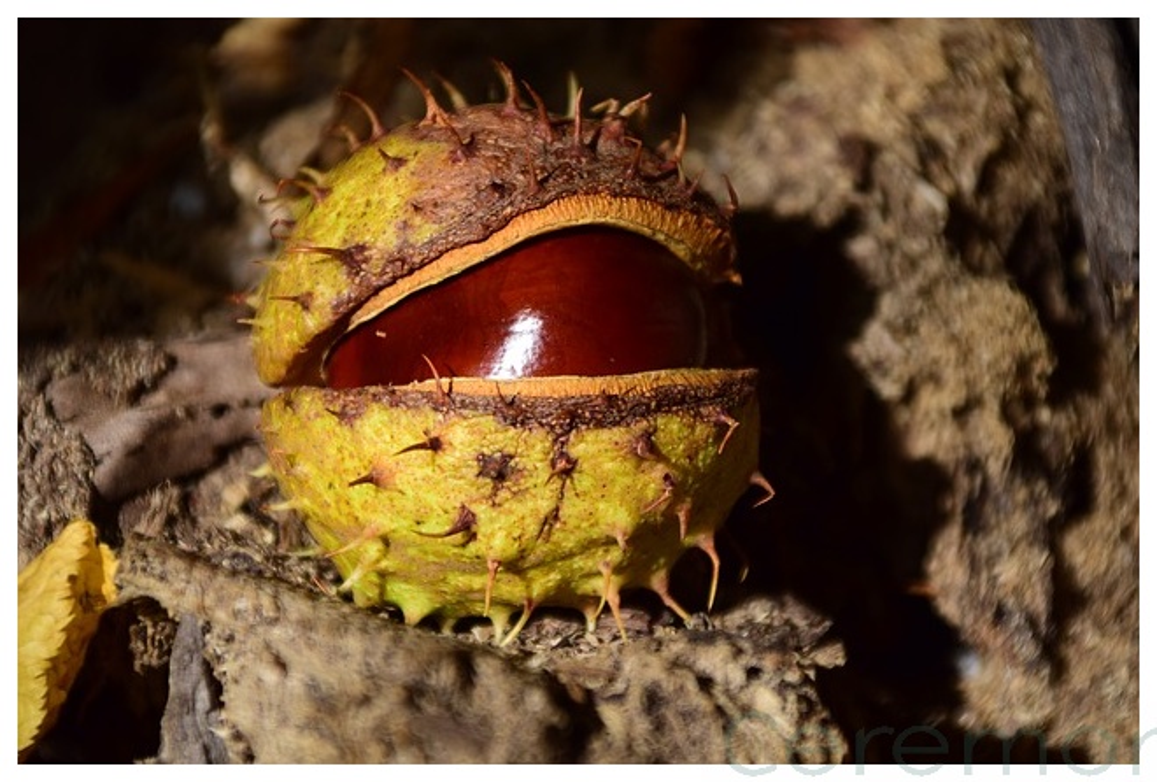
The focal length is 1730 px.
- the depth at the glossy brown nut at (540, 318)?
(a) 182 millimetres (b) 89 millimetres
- a
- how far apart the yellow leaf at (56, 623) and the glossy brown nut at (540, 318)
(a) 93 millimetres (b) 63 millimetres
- b
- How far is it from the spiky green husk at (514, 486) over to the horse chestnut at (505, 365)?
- 13 millimetres
